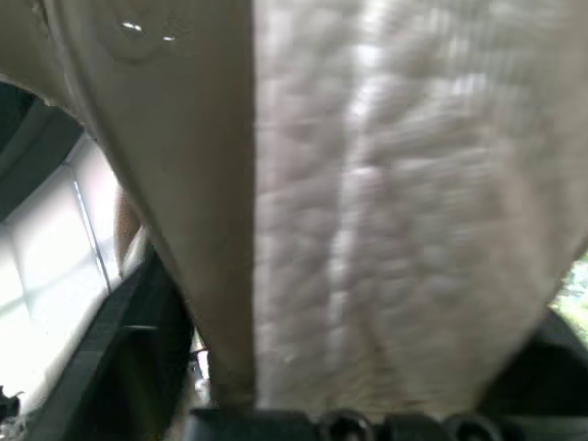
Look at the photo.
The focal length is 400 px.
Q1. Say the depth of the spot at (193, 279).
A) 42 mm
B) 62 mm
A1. B)

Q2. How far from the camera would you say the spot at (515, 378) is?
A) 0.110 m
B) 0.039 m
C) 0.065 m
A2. C)

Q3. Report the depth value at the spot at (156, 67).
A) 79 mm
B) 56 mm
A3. B)

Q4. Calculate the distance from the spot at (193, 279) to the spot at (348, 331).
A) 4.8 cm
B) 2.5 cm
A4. B)

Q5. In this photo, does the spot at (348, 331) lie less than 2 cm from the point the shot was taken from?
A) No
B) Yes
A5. A)

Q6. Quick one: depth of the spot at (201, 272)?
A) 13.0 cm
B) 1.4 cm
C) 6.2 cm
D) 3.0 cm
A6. C)

